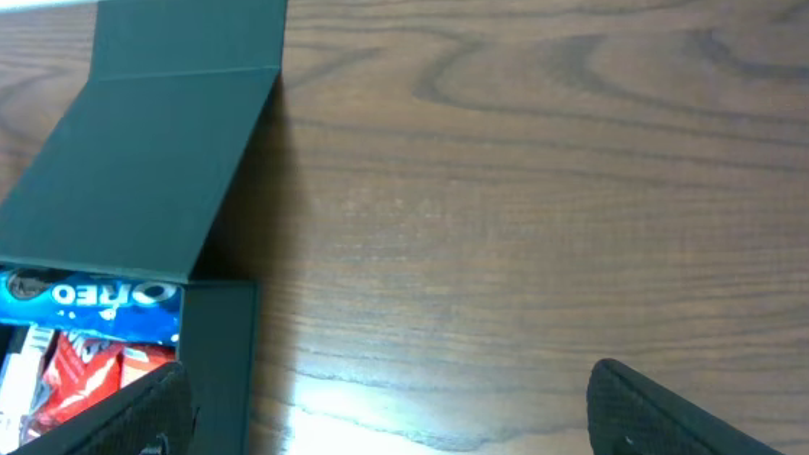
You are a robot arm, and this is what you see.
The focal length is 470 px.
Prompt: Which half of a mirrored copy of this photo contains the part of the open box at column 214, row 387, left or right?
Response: Right.

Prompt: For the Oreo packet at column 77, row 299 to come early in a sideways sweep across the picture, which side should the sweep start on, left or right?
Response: Left.

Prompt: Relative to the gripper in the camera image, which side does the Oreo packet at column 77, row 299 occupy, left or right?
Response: Left.

